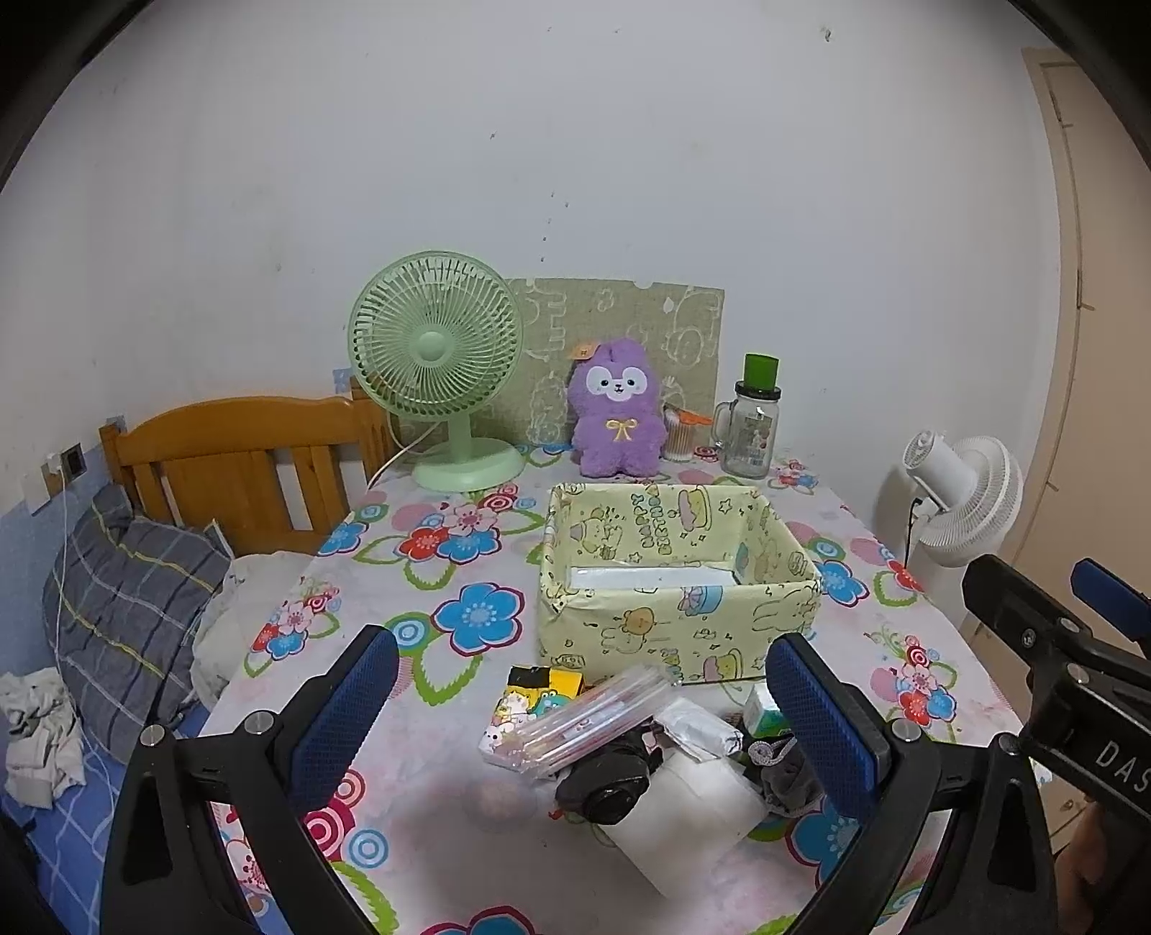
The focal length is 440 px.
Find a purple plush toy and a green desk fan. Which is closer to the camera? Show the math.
Purple plush toy: pixel (613, 390), depth ≈ 63.0 cm
Green desk fan: pixel (437, 326), depth ≈ 45.6 cm
Compare the depths: 45.6 < 63.0
Answer: green desk fan
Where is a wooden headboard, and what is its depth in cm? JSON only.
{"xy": [214, 449], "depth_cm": 69.7}
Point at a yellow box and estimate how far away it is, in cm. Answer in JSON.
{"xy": [713, 631], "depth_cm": 28.0}
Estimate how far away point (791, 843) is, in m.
0.19
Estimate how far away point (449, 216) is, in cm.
58.0
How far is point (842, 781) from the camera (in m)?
0.06
